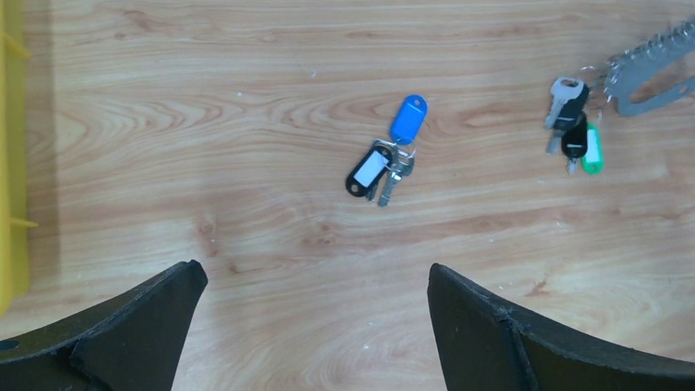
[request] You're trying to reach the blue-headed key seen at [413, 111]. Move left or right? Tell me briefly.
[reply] Right, I think.
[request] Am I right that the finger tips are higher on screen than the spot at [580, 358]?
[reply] Yes.
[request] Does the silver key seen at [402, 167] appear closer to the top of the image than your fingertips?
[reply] Yes.
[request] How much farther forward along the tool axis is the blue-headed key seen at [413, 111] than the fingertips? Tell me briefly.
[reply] Approx. 20.9 cm.
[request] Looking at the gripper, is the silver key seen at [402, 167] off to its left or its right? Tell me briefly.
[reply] Right, I think.
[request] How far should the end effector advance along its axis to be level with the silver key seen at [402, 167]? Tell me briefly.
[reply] 16.9 cm.
